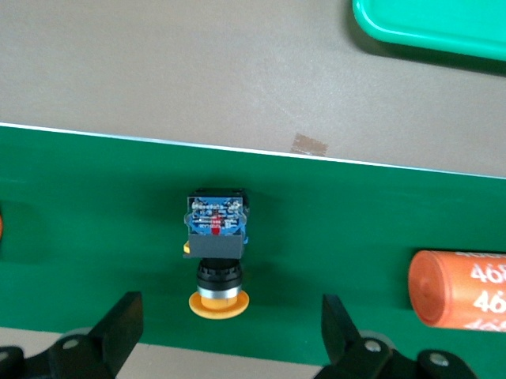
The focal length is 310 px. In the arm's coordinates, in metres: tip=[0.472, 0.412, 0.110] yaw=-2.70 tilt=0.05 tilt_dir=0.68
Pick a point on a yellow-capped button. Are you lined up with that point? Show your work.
Yellow-capped button: pixel (216, 257)
Where the gripper would land: (237, 289)
Gap right in the picture ≈ -0.012 m
Gap up in the picture ≈ 0.020 m
Picture right, in the arm's axes = (cos(yaw), sin(yaw)) = (cos(-2.70), sin(-2.70)) = (-0.904, -0.427)
Picture up, in the arm's axes = (-sin(yaw), cos(yaw)) = (0.427, -0.904)
Move = gap right × picture right + gap up × picture up = -0.012 × (-0.904, -0.427) + 0.020 × (0.427, -0.904) = (0.019, -0.013) m
Goal = tip + move = (0.472, 0.412) + (0.019, -0.013) = (0.491, 0.399) m
Distance to move = √(0.019² + (-0.013)²) = 0.023 m
Lined up (within 0.02 m)? 0.023 ≥ 0.02, so no
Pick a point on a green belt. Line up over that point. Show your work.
Green belt: pixel (356, 230)
Where the gripper would land: (237, 289)
Gap right in the picture ≈ 0.076 m
Gap up in the picture ≈ 0.028 m
Picture right, in the arm's axes = (cos(yaw), sin(yaw)) = (cos(-2.70), sin(-2.70)) = (-0.904, -0.427)
Picture up, in the arm's axes = (-sin(yaw), cos(yaw)) = (0.427, -0.904)
Move = gap right × picture right + gap up × picture up = 0.076 × (-0.904, -0.427) + 0.028 × (0.427, -0.904) = (-0.057, -0.058) m
Goal = tip + move = (0.472, 0.412) + (-0.057, -0.058) = (0.415, 0.354) m
Distance to move = √((-0.057)² + (-0.058)²) = 0.081 m
Lined up to begin with (within 0.02 m)? 0.081 ≥ 0.02, so no
